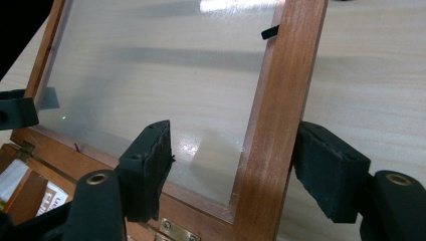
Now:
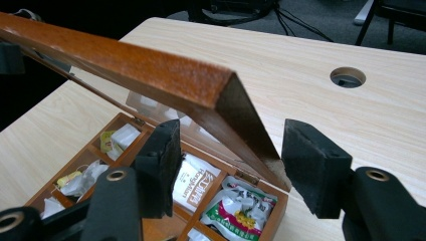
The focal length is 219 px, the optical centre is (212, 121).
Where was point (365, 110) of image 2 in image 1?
[396, 34]
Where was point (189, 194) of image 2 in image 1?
out of view
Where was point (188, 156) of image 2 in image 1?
hidden
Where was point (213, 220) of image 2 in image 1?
out of view
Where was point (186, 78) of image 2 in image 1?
moved
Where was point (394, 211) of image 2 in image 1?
on the gripper
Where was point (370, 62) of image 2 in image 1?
out of view
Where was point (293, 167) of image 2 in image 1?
on the gripper
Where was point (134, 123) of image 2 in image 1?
[19, 158]
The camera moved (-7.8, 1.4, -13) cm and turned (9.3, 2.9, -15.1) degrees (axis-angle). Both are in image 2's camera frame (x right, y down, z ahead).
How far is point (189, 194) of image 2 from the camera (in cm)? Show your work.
Same point in image 1: out of view, so can't triangulate
Estimated depth ≈ 23.5 cm
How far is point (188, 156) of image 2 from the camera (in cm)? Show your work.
Same point in image 1: hidden, so can't triangulate
Estimated depth ≈ 25.7 cm
